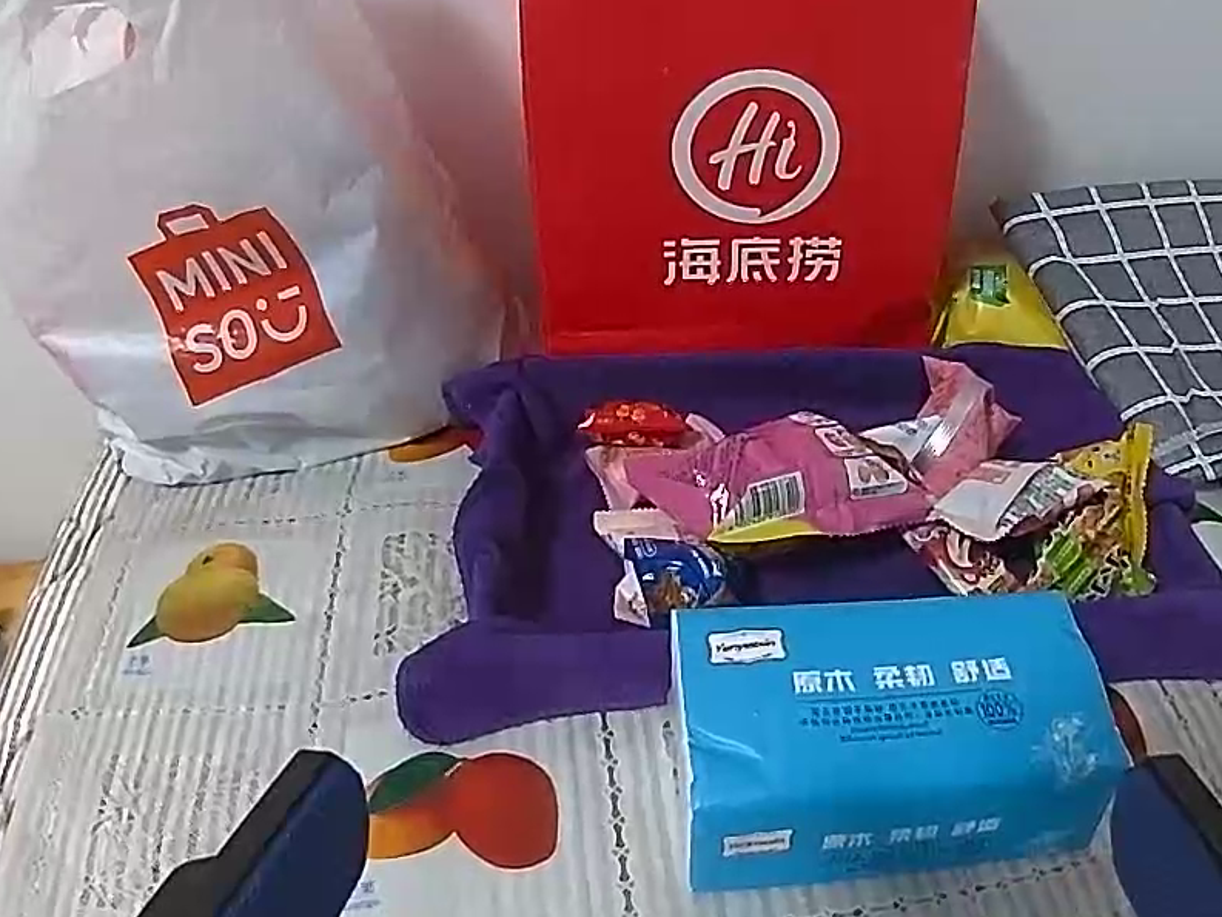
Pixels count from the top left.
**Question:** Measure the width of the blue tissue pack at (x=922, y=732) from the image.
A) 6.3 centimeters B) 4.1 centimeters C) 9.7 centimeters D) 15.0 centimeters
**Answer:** C) 9.7 centimeters

